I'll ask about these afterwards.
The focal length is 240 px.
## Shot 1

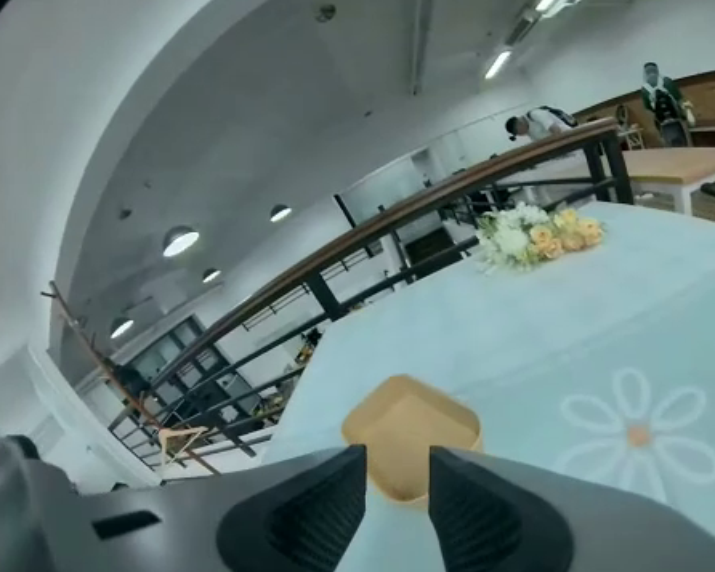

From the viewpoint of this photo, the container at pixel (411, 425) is 26.0 centimetres away.
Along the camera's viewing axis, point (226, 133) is 345.4 centimetres out.
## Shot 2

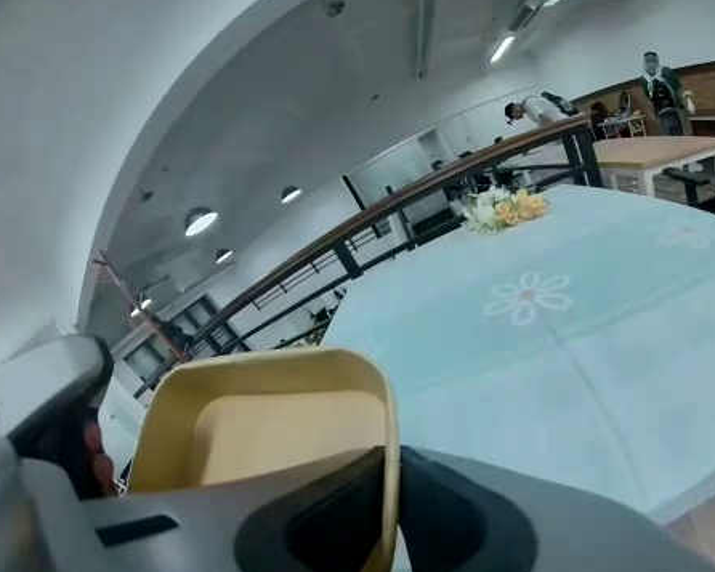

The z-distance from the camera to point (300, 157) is 577.0 centimetres.
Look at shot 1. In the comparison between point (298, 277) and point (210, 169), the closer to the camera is point (298, 277).
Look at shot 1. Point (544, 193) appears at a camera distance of 146.3 centimetres.
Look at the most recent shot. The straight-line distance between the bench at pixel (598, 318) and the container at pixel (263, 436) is 39.7 centimetres.
